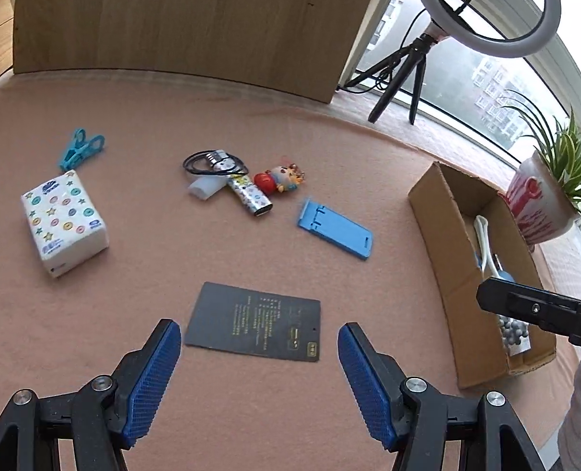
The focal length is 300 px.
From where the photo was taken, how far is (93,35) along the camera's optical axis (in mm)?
287

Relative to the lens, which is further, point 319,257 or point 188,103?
point 188,103

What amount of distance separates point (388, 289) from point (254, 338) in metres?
0.14

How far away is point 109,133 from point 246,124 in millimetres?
162

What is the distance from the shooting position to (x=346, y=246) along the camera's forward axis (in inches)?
10.86

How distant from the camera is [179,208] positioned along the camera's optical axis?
0.24 m

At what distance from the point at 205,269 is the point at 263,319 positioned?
5.8cm

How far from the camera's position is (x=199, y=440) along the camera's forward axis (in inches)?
5.77

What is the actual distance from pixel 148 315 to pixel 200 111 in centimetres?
25.3

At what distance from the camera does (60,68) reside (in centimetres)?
30.1

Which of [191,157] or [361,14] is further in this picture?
[361,14]

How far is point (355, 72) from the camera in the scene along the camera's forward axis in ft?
1.78

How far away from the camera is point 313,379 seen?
197 millimetres

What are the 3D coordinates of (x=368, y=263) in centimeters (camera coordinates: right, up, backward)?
(7.7, -2.7, -28.0)

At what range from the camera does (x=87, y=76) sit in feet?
1.01

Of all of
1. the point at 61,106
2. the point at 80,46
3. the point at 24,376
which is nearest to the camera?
the point at 24,376

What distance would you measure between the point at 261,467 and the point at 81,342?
146mm

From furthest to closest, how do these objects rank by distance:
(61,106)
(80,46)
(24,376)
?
(80,46), (61,106), (24,376)

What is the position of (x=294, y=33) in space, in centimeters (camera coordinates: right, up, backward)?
(1.4, 29.8, -36.1)

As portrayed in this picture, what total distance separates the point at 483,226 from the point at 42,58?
2.403 ft

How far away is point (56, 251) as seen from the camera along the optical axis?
15.2 centimetres

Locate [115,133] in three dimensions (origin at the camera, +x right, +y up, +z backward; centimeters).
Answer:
(-18.5, 11.3, -26.3)
